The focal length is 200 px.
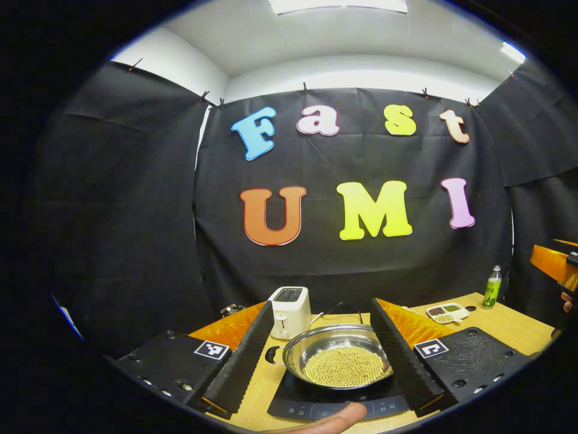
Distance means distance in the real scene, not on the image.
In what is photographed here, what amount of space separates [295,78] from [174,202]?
1.730 m

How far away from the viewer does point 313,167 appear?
88.3 cm

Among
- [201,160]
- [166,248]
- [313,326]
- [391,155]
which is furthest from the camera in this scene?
[201,160]

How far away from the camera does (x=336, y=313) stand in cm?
74.5

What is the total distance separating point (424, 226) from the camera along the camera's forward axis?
0.723 meters

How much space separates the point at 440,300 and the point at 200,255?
1218mm

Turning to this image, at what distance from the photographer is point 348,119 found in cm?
88.2

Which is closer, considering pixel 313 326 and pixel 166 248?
pixel 313 326

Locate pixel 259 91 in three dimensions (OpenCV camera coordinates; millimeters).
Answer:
(-366, -1404, 1519)

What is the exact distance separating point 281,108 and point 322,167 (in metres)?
0.505

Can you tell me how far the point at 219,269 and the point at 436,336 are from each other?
3.087 feet

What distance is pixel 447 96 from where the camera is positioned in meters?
0.792

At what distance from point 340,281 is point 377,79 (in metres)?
1.614

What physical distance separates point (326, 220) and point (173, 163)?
32.58 inches

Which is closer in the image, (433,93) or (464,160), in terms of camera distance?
(464,160)

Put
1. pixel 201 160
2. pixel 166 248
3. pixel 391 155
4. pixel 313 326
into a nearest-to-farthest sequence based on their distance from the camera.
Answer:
pixel 313 326 < pixel 166 248 < pixel 391 155 < pixel 201 160

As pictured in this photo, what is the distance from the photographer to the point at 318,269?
0.802 m

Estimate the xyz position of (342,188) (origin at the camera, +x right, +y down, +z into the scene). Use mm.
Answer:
(241, -147, 846)

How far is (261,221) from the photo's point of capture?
0.867 m

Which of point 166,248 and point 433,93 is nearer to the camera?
point 166,248

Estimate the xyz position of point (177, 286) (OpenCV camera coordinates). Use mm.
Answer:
(-522, 341, 708)

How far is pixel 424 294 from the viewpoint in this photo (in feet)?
2.188

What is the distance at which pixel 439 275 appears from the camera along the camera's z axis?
65.5 cm
